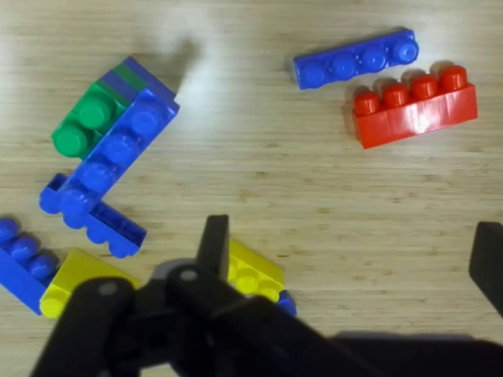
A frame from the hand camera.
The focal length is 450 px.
| the green block at (102, 105) length | 6.5cm |
| nearer the camera, the long blue four-stud plastic brick at (108, 226) or the green block at (102, 105) | the green block |
| depth of the low yellow block at (83, 268) | 54.1cm |
